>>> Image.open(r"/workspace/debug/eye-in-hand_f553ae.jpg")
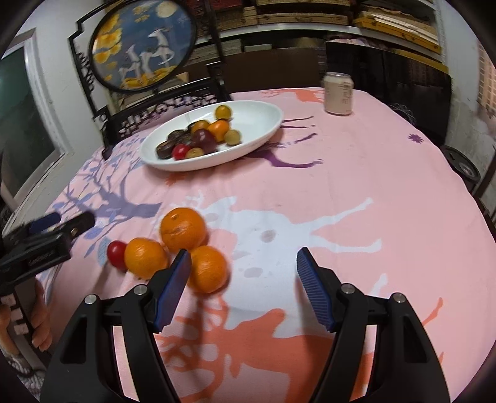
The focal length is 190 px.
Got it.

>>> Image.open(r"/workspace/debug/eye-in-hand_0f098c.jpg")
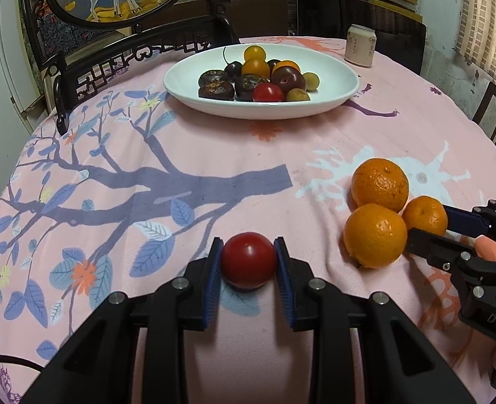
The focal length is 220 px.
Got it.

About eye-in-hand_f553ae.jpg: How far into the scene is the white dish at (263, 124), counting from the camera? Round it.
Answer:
About 32 centimeters.
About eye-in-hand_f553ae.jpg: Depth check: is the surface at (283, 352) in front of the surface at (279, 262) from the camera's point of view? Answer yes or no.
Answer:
yes
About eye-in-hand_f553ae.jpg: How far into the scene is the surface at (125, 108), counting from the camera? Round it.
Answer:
About 116 centimeters from the camera.
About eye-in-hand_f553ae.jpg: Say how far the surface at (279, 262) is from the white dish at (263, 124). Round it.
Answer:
About 25 centimeters.
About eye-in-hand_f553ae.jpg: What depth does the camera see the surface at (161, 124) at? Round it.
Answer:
About 48 centimeters from the camera.
